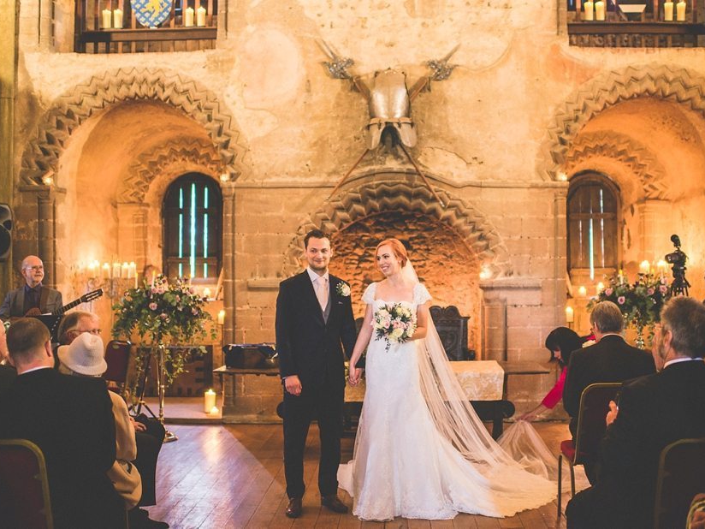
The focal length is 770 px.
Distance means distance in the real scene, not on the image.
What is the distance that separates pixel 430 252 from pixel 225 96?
10.4ft

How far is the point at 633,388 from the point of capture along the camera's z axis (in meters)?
2.93

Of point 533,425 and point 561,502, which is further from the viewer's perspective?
point 533,425

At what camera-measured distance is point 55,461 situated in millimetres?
3110

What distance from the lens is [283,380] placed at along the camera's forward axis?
5.00 m

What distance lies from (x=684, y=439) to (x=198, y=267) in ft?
32.1

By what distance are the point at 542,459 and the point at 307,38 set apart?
18.1 feet

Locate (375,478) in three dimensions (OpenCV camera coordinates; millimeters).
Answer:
(144, 1355, 4896)

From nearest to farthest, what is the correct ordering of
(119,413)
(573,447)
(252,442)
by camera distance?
(119,413)
(573,447)
(252,442)

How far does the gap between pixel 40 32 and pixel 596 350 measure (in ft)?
25.8

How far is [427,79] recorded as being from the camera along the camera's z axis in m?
8.95

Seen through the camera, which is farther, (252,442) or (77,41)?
(77,41)

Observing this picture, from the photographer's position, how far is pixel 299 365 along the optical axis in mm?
5095

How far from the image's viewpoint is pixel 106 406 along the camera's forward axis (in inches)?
125

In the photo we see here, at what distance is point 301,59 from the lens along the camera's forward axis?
9.11 m

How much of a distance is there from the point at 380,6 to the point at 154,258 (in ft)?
16.9

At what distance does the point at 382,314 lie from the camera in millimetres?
5056

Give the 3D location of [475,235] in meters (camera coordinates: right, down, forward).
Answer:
(1.44, -0.34, 9.01)

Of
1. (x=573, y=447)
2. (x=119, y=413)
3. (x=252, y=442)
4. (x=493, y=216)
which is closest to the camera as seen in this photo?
(x=119, y=413)

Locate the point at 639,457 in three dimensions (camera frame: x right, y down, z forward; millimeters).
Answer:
(1119, 752, 2984)

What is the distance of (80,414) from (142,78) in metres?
6.81

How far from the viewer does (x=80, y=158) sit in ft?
32.7

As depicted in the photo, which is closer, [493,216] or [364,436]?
[364,436]
